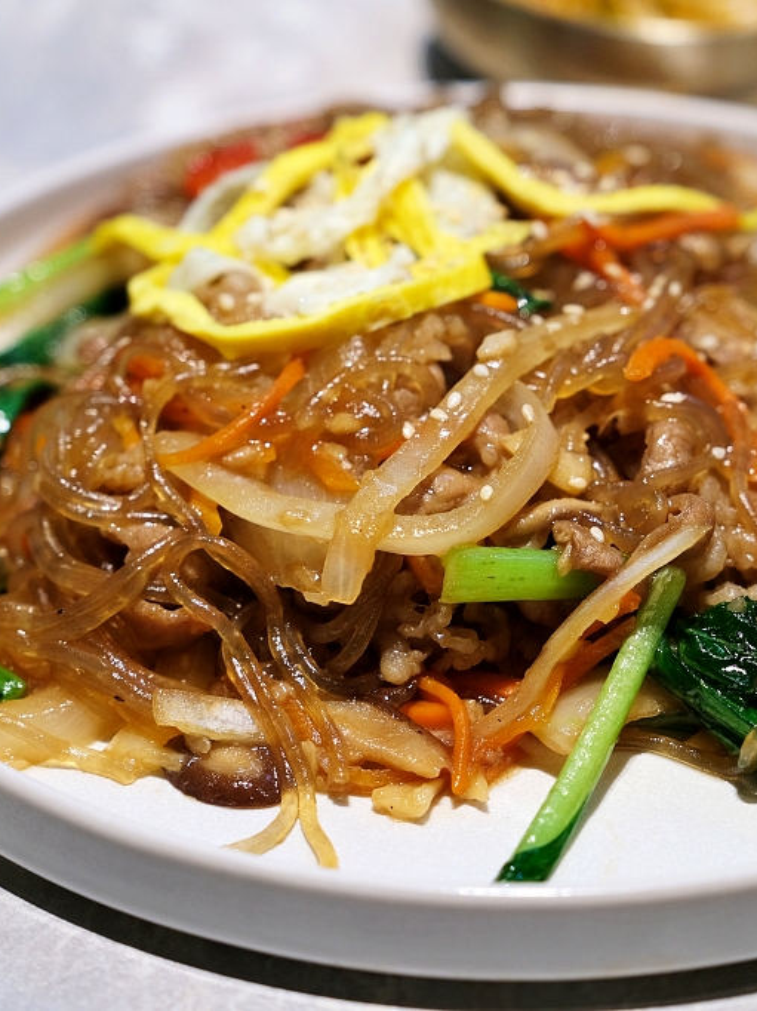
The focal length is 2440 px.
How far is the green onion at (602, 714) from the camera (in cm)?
37.1
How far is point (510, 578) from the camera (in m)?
0.382
